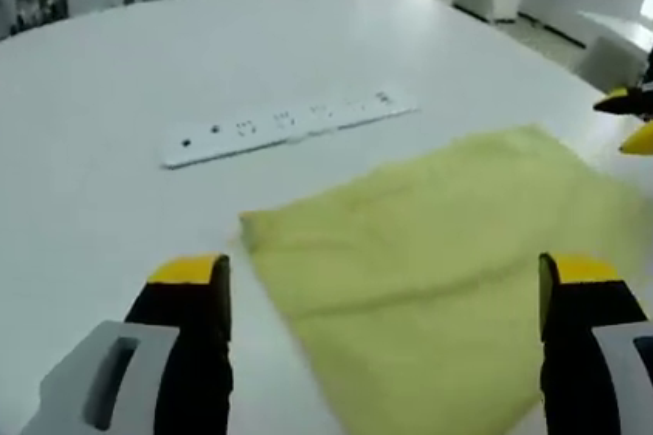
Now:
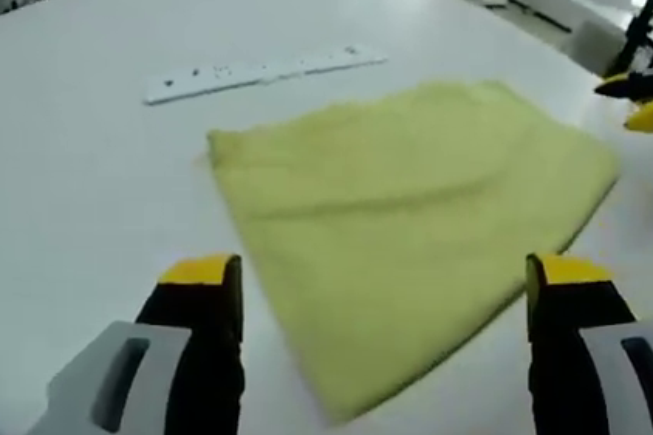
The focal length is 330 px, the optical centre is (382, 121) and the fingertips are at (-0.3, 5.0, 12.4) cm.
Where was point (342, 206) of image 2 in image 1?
[393, 295]
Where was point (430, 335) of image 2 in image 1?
[491, 421]
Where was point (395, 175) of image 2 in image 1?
[443, 254]
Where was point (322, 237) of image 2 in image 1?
[376, 331]
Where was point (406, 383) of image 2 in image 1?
out of view
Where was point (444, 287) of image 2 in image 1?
[500, 370]
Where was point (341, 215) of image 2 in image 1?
[393, 306]
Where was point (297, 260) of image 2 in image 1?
[353, 358]
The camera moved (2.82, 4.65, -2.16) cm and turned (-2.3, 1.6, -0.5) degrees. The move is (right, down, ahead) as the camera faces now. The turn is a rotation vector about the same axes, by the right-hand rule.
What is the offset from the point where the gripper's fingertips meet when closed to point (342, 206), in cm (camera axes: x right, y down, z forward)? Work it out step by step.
In image 1: (393, 295)
Lens distortion: too large to triangulate
Estimated depth ≈ 21.8 cm
Right of the camera ≈ -2.7 cm
Down from the camera ≈ 5.8 cm
From the fingertips = (right, down, depth) - fingertips = (-2.7, 5.8, 21.8) - (-0.3, 5.0, 12.4) = (-2.4, 0.8, 9.4) cm
If I closed now, would that point be between the fingertips? no
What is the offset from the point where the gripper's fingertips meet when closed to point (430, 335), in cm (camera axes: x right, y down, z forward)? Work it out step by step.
In image 1: (491, 421)
Lens distortion: too large to triangulate
Estimated depth ≈ 15.3 cm
Right of the camera ≈ 2.7 cm
Down from the camera ≈ 11.8 cm
From the fingertips = (right, down, depth) - fingertips = (2.7, 11.8, 15.3) - (-0.3, 5.0, 12.4) = (3.0, 6.8, 2.9) cm
If I closed now, would that point be between the fingertips? no
